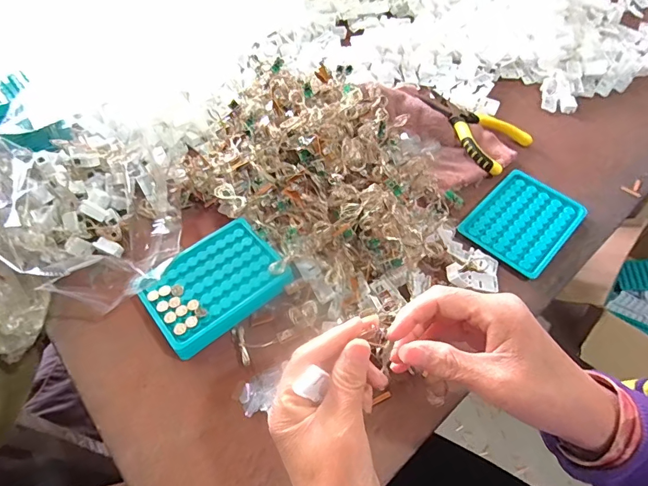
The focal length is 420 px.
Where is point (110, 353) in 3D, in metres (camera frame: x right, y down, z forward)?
(-0.204, 0.106, 0.395)

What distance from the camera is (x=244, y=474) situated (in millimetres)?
333

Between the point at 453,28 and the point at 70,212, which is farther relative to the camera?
the point at 453,28

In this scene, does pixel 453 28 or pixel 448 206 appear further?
pixel 453 28

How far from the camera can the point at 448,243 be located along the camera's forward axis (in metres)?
0.456

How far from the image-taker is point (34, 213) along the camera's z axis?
1.440ft

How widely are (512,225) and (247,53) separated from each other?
1.596 feet

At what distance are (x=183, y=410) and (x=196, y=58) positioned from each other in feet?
1.708

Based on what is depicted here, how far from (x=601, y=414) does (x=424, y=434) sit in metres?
0.153

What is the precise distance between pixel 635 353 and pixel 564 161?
686 mm

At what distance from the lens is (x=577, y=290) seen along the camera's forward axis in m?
1.103

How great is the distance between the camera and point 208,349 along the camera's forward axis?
397mm

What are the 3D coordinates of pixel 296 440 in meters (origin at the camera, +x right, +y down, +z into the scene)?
(-0.016, 0.115, 0.242)

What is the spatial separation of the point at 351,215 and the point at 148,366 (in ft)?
0.782

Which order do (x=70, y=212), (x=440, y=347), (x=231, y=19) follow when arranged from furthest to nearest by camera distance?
(x=231, y=19) > (x=70, y=212) > (x=440, y=347)

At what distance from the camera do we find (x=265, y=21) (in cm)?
70.2

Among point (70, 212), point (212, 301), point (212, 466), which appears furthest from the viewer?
point (70, 212)

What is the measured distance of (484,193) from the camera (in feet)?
1.702

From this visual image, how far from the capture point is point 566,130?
58.7 centimetres

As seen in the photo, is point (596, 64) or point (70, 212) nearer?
point (70, 212)

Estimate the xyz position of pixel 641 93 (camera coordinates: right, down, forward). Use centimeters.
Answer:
(48.4, -22.8, 64.1)

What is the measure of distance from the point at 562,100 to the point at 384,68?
265mm

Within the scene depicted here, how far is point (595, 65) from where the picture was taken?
2.082 feet
